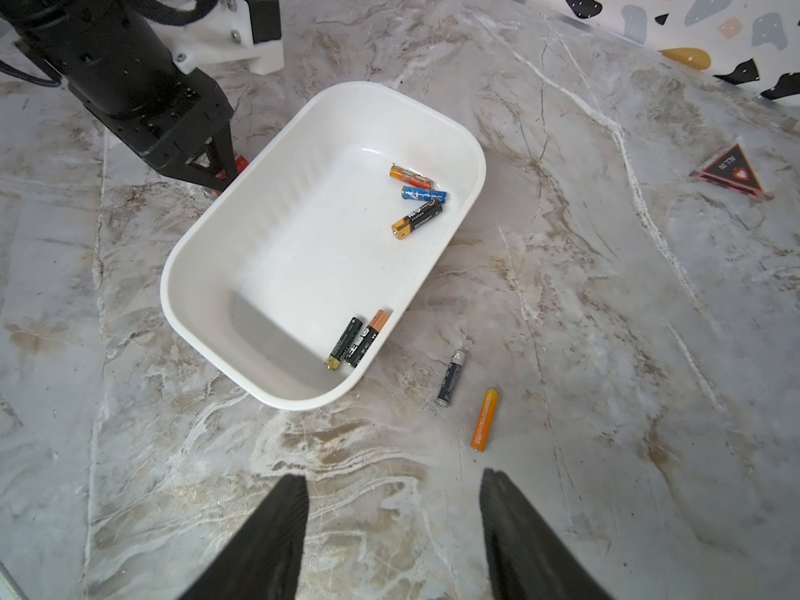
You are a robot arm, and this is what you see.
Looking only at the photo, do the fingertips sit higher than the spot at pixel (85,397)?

No.

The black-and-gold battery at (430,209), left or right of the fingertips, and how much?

Roughly 3.0 cm to the right.

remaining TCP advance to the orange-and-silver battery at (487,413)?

12.8 cm more.

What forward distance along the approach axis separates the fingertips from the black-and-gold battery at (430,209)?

About 24.7 cm.

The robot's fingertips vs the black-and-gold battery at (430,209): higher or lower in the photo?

In the photo, the robot's fingertips appear lower than the black-and-gold battery at (430,209).

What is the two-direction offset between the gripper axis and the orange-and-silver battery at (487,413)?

Move 6.8 cm to the right and 9.8 cm down.

